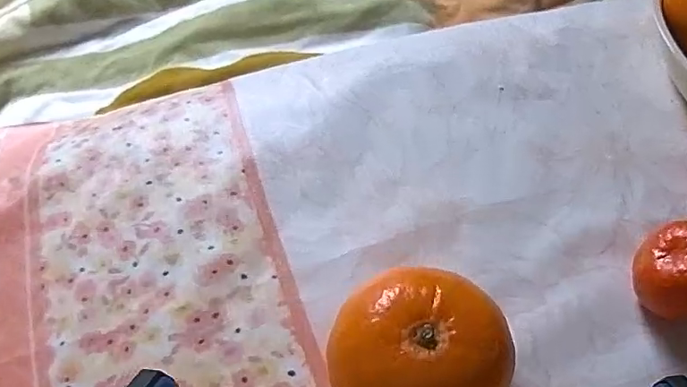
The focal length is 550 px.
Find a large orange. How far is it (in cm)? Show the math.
Location: (419, 345)
Endpoints: (326, 357), (514, 357)
Apparent size = 514 - 326 = 188 px
Physical size ≈ 5.6 cm
Depth = focal length · physical size / apparent size = 550 · 5.6 / 188 = 16.4 cm
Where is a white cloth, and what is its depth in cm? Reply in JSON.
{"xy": [514, 155], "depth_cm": 24.8}
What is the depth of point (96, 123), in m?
0.255
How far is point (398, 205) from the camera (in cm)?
22.8
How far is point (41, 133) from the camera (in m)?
0.253
